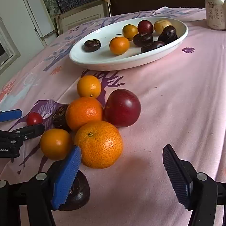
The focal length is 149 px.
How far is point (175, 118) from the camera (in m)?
0.16
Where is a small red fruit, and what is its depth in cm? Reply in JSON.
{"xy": [34, 118], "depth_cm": 19.6}
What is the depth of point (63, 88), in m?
0.27
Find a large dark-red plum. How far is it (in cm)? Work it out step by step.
Pixel: (122, 107)
Edges: (106, 101), (139, 116)
Apparent size = sqrt((139 - 106)^2 + (116 - 101)^2) = 36 px
Physical size ≈ 3.6 cm
Distance = focal length * physical size / apparent size = 149 * 3.6 / 36 = 14.9 cm
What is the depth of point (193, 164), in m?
0.12
